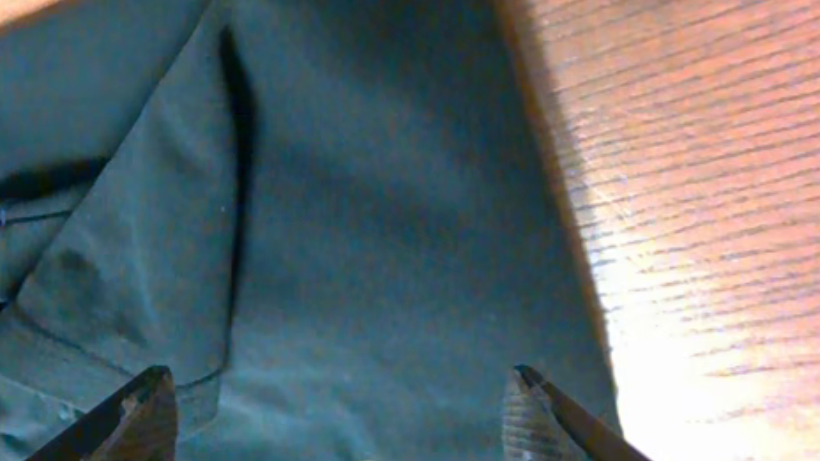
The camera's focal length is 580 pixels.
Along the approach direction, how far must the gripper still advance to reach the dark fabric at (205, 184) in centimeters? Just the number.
9.7
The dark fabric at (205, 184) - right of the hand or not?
No
